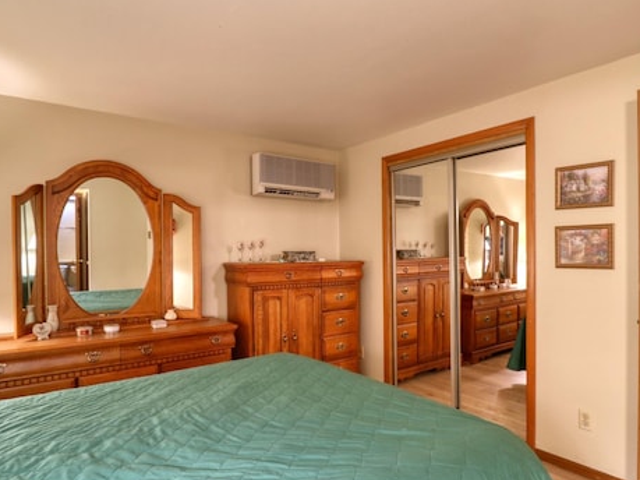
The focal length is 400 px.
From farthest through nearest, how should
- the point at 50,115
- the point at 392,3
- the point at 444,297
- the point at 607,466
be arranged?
the point at 444,297 > the point at 50,115 > the point at 607,466 > the point at 392,3

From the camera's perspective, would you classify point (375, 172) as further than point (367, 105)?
Yes

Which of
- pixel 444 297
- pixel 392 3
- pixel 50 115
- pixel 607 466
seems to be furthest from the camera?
pixel 444 297

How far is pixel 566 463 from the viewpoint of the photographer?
241 centimetres

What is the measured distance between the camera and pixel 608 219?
7.56ft

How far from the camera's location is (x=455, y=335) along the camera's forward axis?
3183 mm

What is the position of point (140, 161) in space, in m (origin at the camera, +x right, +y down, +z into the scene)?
(-1.42, -0.62, 3.18)

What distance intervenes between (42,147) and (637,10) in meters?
3.51

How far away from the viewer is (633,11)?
1.83m

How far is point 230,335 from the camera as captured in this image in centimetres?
304

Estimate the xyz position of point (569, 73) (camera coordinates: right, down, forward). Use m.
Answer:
(1.51, -1.00, 2.46)

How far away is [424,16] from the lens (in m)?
1.83

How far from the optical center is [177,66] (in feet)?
7.53

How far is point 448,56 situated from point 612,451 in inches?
94.9

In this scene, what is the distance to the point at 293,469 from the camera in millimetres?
1058

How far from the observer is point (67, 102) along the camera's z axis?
284 cm

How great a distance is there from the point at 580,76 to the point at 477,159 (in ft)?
2.79

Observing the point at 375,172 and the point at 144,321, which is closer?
the point at 144,321

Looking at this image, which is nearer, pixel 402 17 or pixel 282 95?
pixel 402 17

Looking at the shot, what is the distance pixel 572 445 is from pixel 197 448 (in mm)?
2357

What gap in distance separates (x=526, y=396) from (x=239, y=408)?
83.3 inches

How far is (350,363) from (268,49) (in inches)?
109

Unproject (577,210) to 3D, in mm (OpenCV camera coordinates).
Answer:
(1560, -176, 2425)
